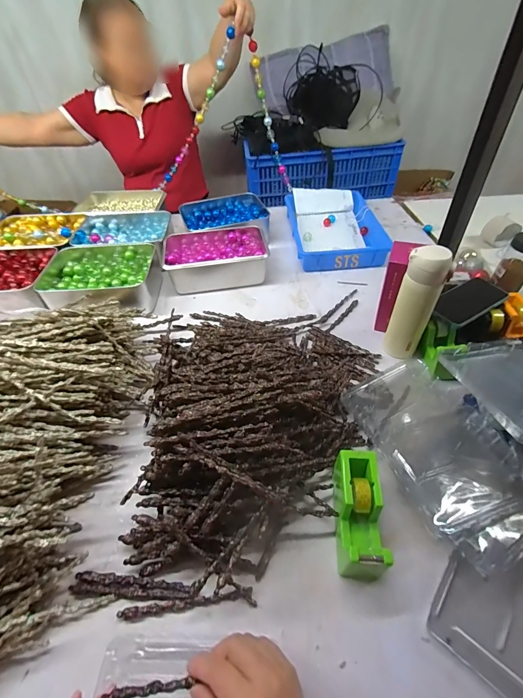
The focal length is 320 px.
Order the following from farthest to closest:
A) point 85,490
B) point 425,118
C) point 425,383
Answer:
point 425,118 → point 425,383 → point 85,490

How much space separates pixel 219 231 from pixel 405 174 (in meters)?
1.426

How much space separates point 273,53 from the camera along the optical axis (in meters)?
1.346

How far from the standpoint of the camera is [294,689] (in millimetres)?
297

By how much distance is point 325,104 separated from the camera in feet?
4.140

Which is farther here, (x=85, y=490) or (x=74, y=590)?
(x=85, y=490)

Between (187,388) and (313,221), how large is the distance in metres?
0.745

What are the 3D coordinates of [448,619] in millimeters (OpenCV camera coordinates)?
(212, 304, 359)

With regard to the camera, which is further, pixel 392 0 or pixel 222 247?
pixel 392 0

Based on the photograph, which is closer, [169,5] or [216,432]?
[216,432]

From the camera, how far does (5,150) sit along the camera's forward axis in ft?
4.609

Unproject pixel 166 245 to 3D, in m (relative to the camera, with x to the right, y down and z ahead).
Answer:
(-0.231, -0.257, 0.797)

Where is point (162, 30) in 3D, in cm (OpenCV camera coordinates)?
(-40.6, -132.6, 133.3)

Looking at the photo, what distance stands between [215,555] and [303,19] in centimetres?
184.4

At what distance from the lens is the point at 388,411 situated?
533 mm

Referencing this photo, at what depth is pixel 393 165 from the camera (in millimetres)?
1282

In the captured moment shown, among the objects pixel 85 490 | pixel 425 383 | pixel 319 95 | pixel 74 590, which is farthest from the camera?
pixel 319 95

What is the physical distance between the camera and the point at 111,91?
1064 millimetres

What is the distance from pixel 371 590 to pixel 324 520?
3.52 inches

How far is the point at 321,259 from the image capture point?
0.802m

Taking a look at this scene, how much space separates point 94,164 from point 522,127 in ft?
8.024

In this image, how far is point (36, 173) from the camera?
5.063 ft

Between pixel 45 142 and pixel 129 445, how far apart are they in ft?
3.667
